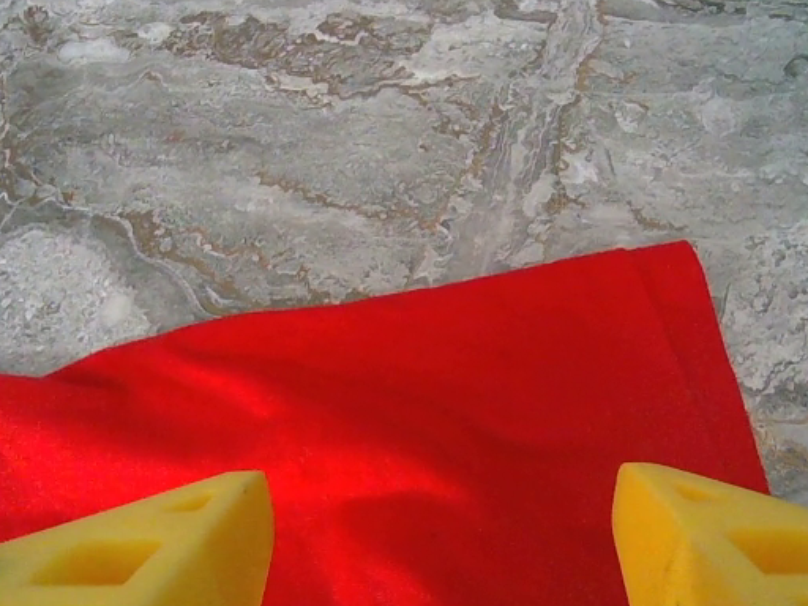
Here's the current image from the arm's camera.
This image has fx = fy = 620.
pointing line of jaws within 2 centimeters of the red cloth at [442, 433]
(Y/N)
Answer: N
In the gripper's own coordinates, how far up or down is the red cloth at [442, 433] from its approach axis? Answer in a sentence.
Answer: For the arm to point straight at the red cloth at [442, 433], its up/down shift in gripper coordinates is 4.6 centimeters down.
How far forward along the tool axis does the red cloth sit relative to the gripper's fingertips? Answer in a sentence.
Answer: In the gripper's forward direction, the gap from the tips to the red cloth measures 6.8 centimeters.
